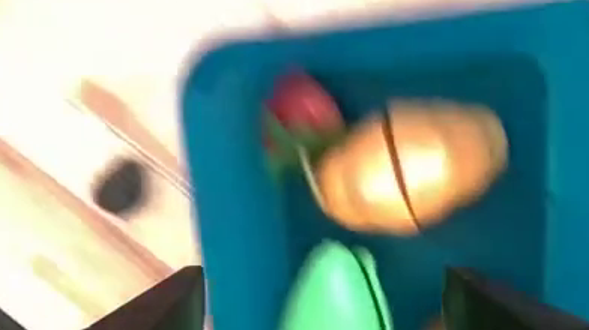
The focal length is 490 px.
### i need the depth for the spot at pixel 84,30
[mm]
225 millimetres

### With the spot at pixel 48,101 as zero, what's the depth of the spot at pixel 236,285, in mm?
-63 millimetres

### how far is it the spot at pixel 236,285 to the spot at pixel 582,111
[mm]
140 millimetres

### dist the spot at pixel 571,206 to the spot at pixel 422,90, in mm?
72 millimetres

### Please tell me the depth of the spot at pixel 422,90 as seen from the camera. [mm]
193 millimetres

